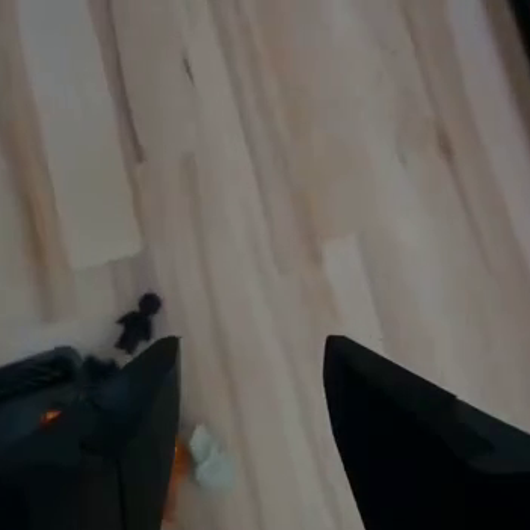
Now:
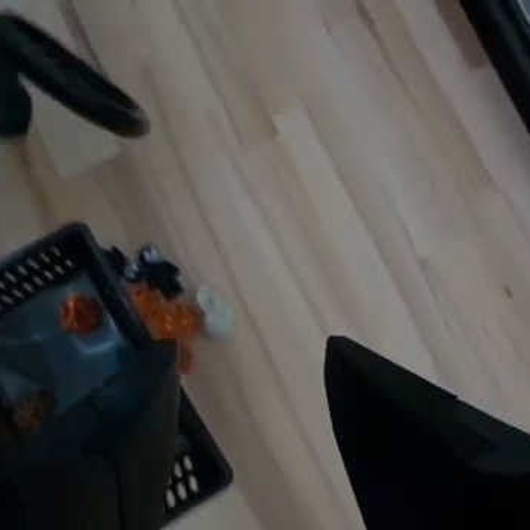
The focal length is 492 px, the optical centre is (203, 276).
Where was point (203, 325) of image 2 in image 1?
[194, 471]
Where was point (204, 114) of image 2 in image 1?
[244, 226]
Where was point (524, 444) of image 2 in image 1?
on the gripper
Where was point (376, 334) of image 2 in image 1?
hidden
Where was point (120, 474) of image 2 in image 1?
on the gripper
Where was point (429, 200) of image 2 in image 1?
[481, 372]
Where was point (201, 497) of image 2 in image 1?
out of view
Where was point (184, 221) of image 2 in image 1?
[197, 344]
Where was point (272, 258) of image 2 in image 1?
[287, 407]
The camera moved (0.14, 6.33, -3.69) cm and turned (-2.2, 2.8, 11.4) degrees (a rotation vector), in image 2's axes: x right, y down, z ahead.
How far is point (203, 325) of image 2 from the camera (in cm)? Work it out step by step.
Match in image 1: (194, 471)
Lens distortion: small
With the camera's turn undone = (194, 471) rotated by (2.2, -2.8, -11.4) degrees = (207, 450)
Disparity in y = 450 − 325 = 125 px
Pixels from centre = 450 − 276 = 174 px
Depth = (focal length × move down − pixels from centre × move ahead) ÷ disparity = (492 × 6.33 − 174 × (-3.69)) ÷ 125 = (3114.36 − (-642.06)) ÷ 125 = 3756.42 ÷ 125 = 30.1 cm
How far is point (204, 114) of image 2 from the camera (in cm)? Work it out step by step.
Match in image 1: (244, 226)
Lens distortion: small
With the camera's turn undone = (244, 226) rotated by (2.2, -2.8, -11.4) degrees = (208, 202)
Disparity in y = 202 − 114 = 88 px
Pixels from centre = 202 − 276 = -74 px
Depth = (focal length × move down − pixels from centre × move ahead) ÷ disparity = (492 × 6.33 − (-74) × (-3.69)) ÷ 88 = (3114.36 − 273.06) ÷ 88 = 2841.3 ÷ 88 = 32.3 cm
